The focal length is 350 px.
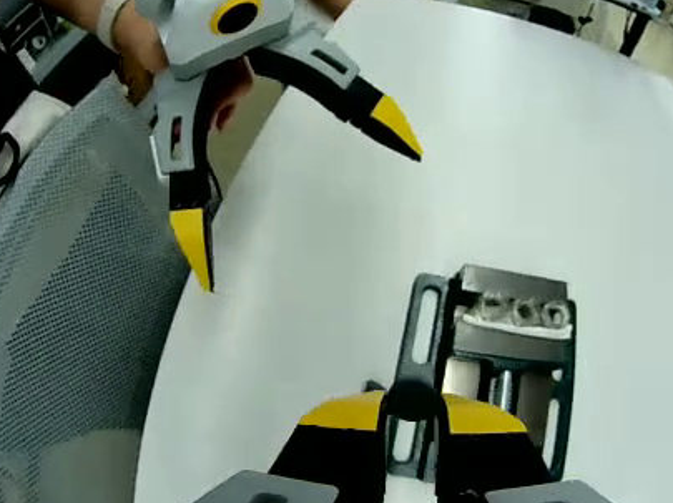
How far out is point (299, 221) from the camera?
0.978 ft

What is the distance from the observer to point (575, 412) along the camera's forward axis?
0.204m

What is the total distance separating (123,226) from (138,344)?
0.101 m

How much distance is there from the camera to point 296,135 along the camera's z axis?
34.3 centimetres

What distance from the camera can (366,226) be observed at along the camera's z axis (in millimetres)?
290

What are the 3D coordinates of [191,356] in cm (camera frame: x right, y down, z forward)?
(-11.7, 8.2, 25.4)

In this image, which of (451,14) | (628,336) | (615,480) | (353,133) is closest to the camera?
(615,480)

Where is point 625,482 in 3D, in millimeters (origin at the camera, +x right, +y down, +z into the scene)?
(218, 201, 167)

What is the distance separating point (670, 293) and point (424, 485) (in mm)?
295

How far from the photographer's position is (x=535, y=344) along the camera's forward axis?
0.629 feet

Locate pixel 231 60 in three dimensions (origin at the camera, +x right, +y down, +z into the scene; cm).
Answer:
(-7.8, -12.8, 21.2)

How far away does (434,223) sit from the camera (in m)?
0.286

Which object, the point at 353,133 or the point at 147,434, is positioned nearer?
the point at 147,434

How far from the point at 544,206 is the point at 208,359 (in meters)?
0.319

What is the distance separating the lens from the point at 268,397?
237mm

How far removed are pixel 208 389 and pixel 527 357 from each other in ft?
0.739

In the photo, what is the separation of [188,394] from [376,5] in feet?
1.918

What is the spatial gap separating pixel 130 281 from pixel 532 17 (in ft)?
6.828

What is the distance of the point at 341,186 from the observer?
0.310m

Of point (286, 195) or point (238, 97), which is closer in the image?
point (238, 97)

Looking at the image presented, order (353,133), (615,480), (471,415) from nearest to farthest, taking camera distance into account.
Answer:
(471,415) < (615,480) < (353,133)

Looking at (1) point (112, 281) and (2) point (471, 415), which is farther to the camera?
(1) point (112, 281)

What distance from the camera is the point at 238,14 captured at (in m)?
0.141
